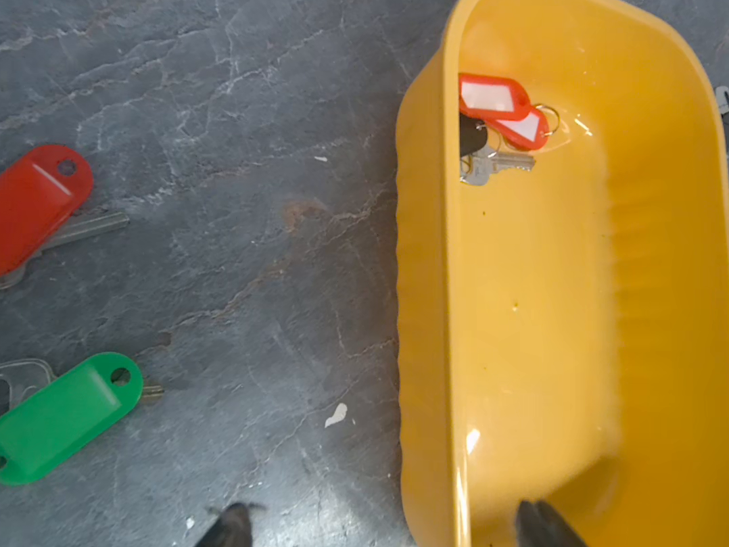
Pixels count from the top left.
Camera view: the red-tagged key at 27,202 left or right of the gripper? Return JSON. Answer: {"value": "left"}
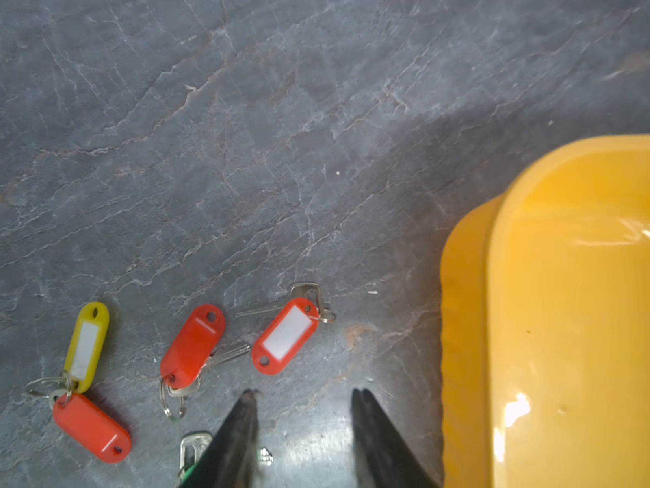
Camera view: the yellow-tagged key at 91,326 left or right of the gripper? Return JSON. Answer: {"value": "left"}
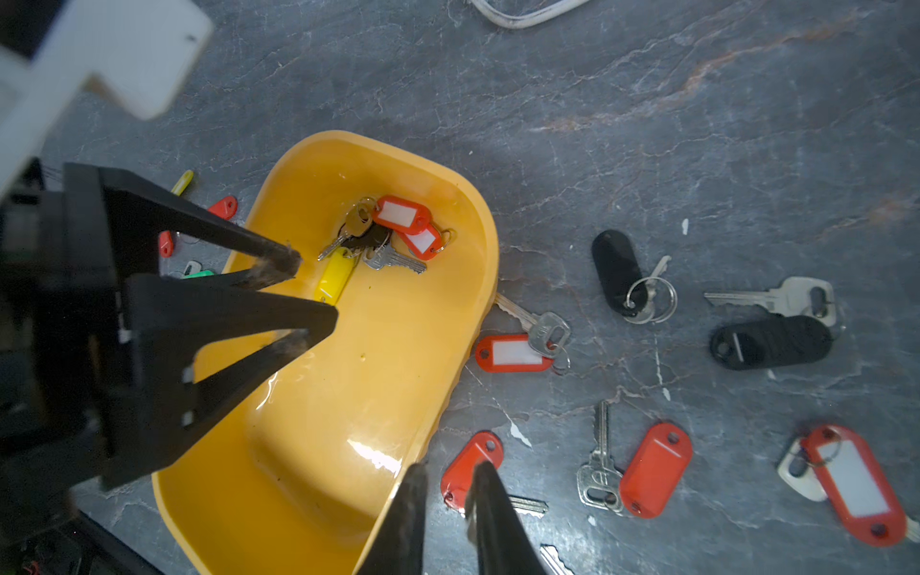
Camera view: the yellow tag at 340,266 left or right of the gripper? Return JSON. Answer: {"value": "left"}
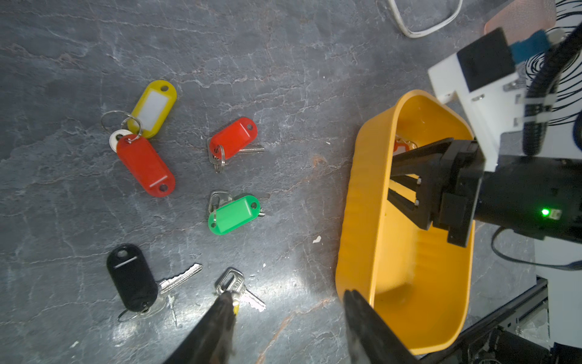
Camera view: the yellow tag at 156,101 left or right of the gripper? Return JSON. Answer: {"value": "left"}
